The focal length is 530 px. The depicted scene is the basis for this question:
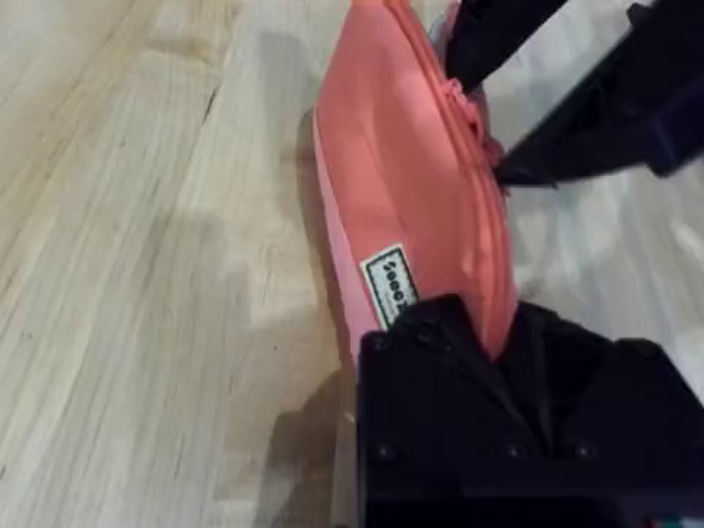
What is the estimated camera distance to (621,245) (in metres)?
0.360

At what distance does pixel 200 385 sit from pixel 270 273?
6.4 cm

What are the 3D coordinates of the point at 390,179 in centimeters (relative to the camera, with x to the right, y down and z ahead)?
(1.6, -3.4, 21.7)

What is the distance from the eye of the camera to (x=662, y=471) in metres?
0.094

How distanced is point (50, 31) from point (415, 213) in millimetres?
239

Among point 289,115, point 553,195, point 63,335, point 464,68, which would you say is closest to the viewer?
point 63,335

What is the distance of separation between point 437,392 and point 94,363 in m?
0.148

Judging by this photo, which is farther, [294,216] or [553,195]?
[553,195]

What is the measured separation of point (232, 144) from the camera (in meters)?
0.295

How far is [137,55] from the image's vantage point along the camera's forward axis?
0.309m

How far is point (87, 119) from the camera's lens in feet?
0.892

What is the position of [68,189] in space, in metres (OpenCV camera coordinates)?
(-0.132, -0.034, 0.247)

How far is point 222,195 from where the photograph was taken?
10.77 inches

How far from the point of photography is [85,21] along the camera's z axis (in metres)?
0.310

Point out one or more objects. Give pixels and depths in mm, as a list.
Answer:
- small white label (390, 283): 215 mm

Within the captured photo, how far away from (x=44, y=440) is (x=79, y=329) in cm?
4.5

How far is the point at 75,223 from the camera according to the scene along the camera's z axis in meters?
0.239
